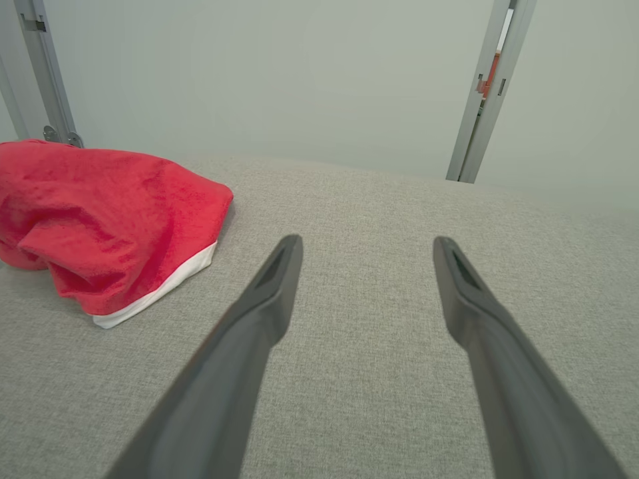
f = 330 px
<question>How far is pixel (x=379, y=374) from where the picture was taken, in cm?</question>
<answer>The depth is 21.3 cm.</answer>
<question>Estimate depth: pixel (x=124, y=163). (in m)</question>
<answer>The camera is 0.289 m from pixel (x=124, y=163).</answer>
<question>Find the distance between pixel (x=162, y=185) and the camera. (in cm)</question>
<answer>About 30.9 cm from the camera.</answer>
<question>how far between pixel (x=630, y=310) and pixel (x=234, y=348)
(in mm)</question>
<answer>~352 mm</answer>
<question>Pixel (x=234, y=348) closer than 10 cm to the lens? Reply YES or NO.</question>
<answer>YES.</answer>
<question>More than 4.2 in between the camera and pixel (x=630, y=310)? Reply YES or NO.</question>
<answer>YES.</answer>
